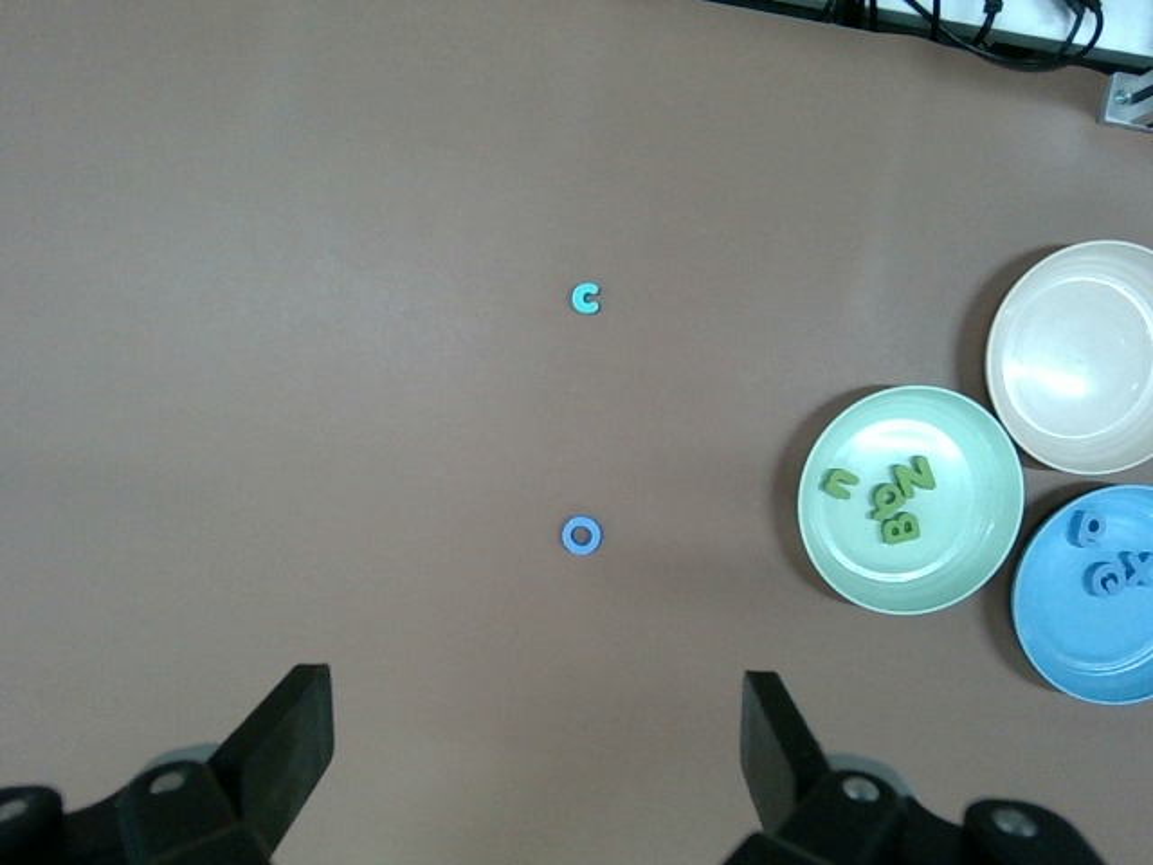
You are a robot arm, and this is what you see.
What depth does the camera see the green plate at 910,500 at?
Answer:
Its depth is about 60.9 centimetres.
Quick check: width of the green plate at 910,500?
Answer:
That'd be about 19.2 centimetres.
